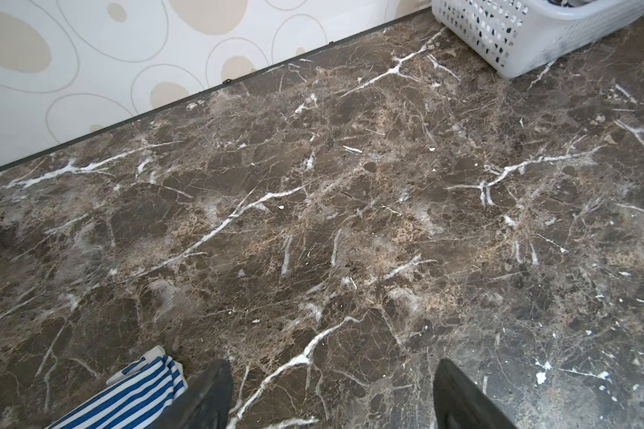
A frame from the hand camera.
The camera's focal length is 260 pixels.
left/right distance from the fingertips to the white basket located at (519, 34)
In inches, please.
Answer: right 9
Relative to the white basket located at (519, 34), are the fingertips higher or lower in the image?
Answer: lower
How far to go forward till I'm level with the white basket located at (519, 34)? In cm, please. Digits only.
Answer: 33
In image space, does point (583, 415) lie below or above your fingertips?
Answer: below
